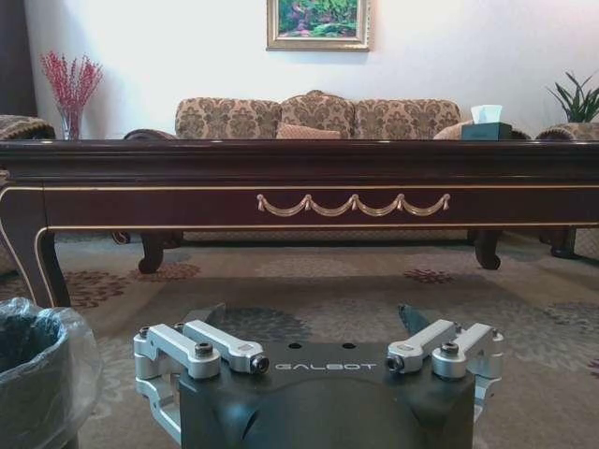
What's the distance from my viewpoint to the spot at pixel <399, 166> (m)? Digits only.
0.85
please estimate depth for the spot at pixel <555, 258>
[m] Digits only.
1.85
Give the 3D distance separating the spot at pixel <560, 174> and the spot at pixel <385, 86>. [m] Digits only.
2.27
